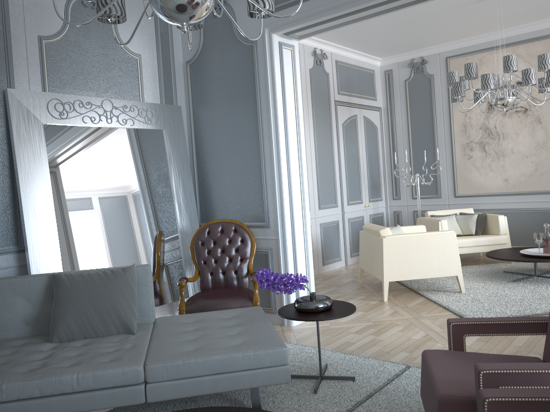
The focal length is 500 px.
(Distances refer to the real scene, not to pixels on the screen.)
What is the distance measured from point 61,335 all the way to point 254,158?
195 cm

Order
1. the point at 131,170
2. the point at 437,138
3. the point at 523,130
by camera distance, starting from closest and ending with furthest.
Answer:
the point at 131,170
the point at 523,130
the point at 437,138

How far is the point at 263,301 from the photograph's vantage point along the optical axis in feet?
12.8

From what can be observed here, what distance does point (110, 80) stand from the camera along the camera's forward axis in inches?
148

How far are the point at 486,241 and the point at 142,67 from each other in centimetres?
403

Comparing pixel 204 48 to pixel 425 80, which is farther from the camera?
pixel 425 80

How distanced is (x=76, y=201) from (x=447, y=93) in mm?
4961

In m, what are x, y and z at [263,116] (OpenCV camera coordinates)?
(-0.09, -0.68, 3.77)

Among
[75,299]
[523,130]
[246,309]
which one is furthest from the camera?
[523,130]

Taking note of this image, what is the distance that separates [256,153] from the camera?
385cm

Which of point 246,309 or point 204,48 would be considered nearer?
point 246,309

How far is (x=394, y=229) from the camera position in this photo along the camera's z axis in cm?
492

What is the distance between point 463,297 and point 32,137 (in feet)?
11.6

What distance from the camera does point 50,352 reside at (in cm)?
229

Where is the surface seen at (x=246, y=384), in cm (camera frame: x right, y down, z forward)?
(-12, 75, 210)

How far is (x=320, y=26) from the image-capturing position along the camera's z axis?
11.7 ft

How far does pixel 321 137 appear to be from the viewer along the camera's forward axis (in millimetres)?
5919

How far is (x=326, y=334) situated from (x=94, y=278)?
5.47ft

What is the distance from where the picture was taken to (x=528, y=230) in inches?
236

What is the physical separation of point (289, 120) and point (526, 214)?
374 cm

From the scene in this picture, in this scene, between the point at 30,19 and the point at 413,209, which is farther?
the point at 413,209

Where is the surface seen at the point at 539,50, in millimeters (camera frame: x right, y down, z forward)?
(3086, -1812, 5769)

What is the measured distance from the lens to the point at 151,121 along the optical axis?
396 cm
